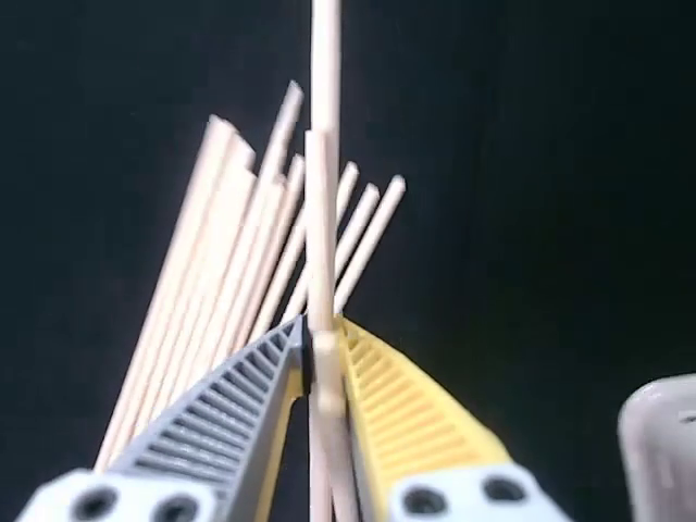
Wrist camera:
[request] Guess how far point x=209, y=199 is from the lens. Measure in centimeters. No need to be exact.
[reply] 23
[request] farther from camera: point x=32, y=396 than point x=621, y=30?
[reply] yes
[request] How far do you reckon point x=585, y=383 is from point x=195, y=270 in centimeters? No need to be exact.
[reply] 18
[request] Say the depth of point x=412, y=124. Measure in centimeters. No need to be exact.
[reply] 21
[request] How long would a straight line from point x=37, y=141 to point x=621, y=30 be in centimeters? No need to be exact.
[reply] 26
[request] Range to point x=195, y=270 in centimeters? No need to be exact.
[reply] 23
